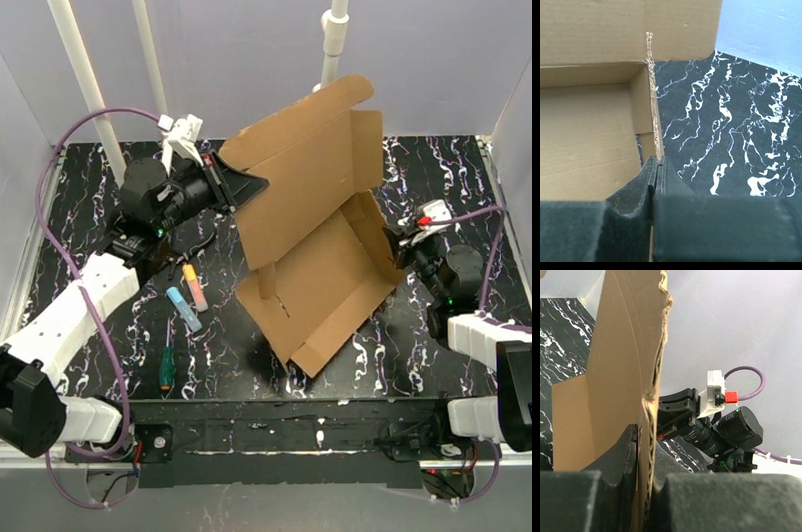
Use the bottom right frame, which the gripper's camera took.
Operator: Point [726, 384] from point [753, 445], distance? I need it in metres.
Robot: 0.314 m
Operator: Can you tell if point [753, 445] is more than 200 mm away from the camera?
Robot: yes
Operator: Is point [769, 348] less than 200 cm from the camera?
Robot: yes
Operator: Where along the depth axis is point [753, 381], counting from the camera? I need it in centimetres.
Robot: 70.7 cm
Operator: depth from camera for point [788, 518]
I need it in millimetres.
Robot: 32 mm
